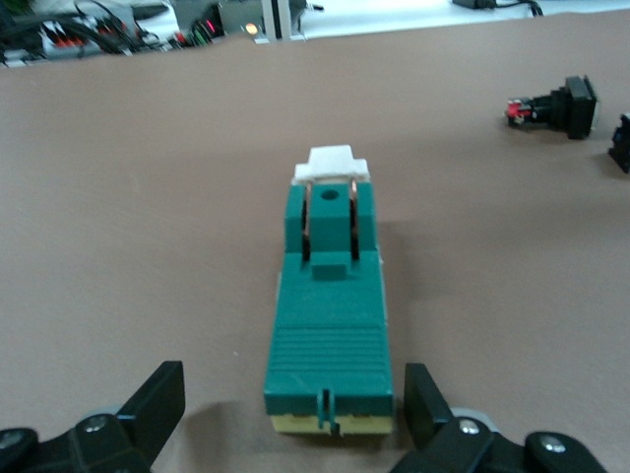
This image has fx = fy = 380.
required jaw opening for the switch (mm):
44
